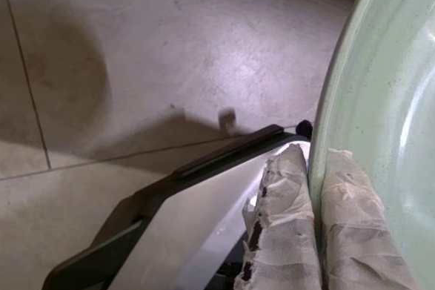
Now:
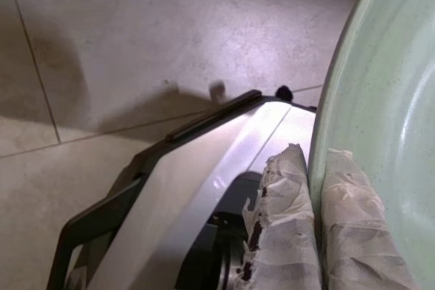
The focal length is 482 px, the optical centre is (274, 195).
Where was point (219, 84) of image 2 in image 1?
[230, 112]
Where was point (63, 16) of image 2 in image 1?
[62, 30]
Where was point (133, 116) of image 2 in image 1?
[134, 142]
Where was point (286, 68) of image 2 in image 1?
[303, 97]
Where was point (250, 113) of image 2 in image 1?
[271, 152]
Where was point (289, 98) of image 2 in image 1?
[311, 134]
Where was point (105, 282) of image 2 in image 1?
out of view
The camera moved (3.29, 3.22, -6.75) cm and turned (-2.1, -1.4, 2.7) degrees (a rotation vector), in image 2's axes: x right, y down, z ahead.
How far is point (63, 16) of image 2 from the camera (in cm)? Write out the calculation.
Match in image 1: (62, 30)
Lens distortion: small
With the camera's turn undone = (62, 30) rotated by (2.1, 1.4, -2.7) degrees = (65, 22)
Shift in y = 22 − 16 = 6 px, too small to triangulate
Estimated depth ≈ 66.3 cm
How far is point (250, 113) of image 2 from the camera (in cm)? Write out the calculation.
Match in image 1: (271, 152)
Lens distortion: small
With the camera's turn undone = (271, 152) rotated by (2.1, 1.4, -2.7) degrees = (280, 134)
Shift in x = 280 − 250 = 30 px
Pixels from centre = 280 − 274 = 6 px
Depth = (focal length × move right − pixels from centre × move ahead) ÷ shift = (482 × 3.29 − 6 × (-6.75)) ÷ 30 = (1585.78 − (-40.5)) ÷ 30 = 1626.28 ÷ 30 = 54.2 cm
